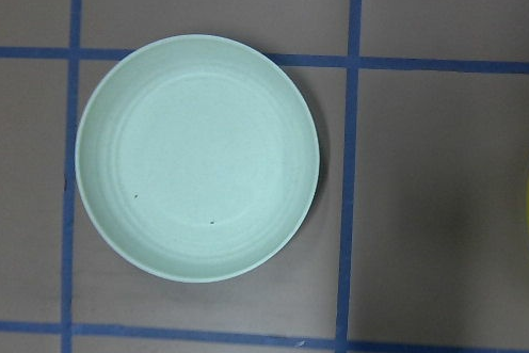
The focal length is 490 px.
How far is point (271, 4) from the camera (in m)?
0.416
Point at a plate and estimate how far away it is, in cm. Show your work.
Position in the image: (196, 147)
Edges: (197, 35), (197, 281)
Size in pixels = 281 - 35 = 246 px
True size ~ 19.9 cm
Depth = focal length * true size / size in pixels = 490 * 19.9 / 246 = 39.6 cm
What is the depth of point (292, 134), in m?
0.409
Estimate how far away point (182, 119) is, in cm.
41.9
